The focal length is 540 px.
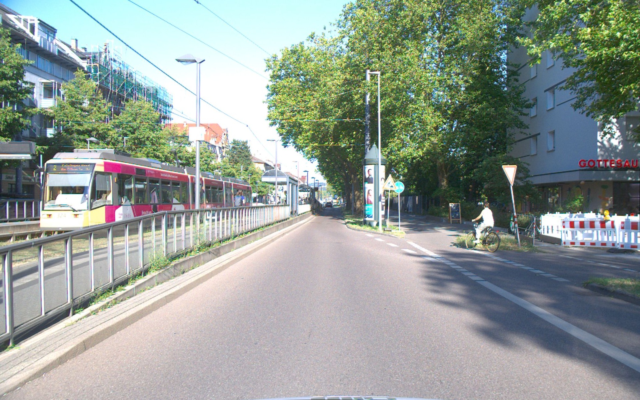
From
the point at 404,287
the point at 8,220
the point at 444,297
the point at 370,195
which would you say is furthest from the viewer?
the point at 370,195

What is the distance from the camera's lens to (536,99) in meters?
40.1

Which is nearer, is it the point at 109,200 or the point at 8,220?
the point at 109,200

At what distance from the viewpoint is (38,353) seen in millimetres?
5389

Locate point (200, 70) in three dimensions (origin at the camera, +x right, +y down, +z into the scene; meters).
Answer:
(-3.04, -2.93, 13.13)

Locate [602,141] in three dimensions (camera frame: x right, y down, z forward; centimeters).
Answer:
(1574, -300, 3056)

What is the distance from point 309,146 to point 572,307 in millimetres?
46686

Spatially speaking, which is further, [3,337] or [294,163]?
[294,163]

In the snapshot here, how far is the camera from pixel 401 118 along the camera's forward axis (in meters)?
42.2

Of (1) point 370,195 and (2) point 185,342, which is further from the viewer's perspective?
(1) point 370,195

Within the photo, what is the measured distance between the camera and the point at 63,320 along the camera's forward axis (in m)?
6.09

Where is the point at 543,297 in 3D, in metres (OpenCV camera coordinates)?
(3.87, 1.71, 9.57)

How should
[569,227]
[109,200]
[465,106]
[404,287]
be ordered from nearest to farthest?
1. [404,287]
2. [569,227]
3. [109,200]
4. [465,106]

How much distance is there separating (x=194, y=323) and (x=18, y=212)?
2052 centimetres

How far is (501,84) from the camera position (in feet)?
136

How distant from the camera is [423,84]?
116 ft

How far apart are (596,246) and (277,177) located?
26.3 meters

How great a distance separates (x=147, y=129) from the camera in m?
65.2

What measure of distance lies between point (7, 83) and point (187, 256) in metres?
31.8

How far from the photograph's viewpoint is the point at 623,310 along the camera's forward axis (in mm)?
8329

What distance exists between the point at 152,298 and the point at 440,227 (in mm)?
28581

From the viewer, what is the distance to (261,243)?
20.4 meters

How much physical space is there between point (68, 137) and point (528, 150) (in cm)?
4168
